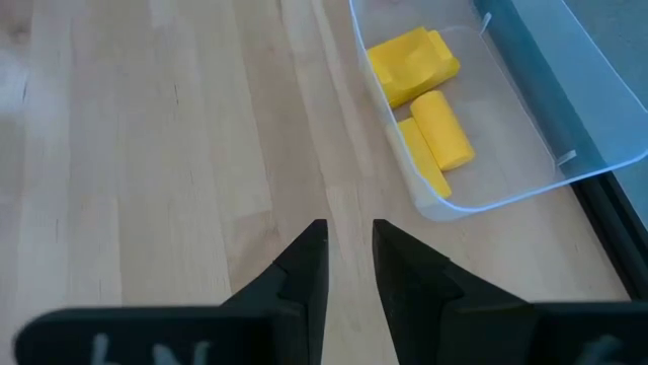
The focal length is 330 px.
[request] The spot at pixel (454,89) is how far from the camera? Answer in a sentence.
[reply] The distance from the camera to the spot at pixel (454,89) is 0.302 metres.
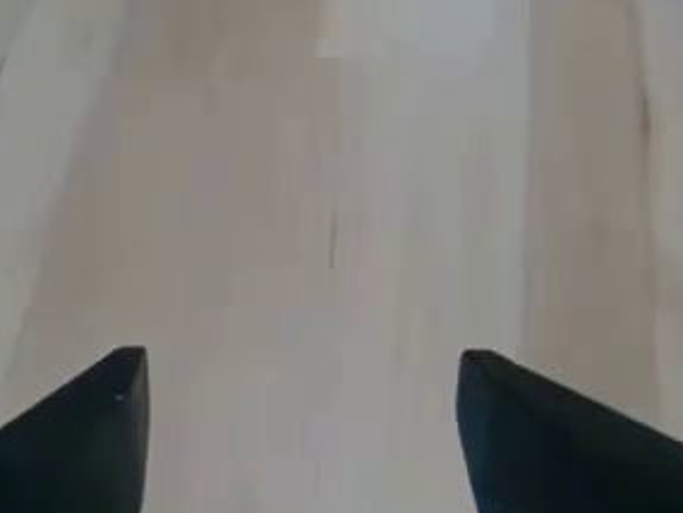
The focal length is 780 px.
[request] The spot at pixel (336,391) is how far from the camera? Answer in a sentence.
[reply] The distance from the camera to the spot at pixel (336,391) is 0.283 metres.
